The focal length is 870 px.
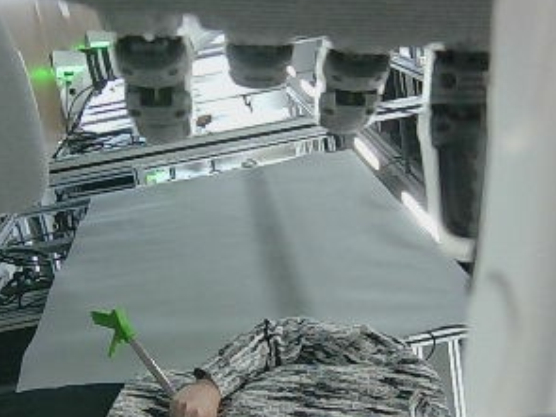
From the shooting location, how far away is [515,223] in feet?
0.28

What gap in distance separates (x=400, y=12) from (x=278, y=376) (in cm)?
170.7

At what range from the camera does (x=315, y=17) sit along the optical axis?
94 millimetres

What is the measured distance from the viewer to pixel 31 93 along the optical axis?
168.3 cm

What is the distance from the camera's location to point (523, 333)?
0.09 m

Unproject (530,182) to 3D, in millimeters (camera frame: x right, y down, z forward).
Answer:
(24, -2, 83)

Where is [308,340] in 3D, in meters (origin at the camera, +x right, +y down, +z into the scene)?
(0.064, 0.282, 1.849)

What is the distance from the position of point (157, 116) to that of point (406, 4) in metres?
0.11

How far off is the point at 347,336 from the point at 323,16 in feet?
5.92

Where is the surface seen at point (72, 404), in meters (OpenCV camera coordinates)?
(-0.410, 0.392, 1.719)

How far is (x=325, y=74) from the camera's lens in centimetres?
19.0

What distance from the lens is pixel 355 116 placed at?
19.6 cm

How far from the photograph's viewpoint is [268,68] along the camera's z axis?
0.586 feet

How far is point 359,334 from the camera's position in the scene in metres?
1.87

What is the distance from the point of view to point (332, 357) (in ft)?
6.01
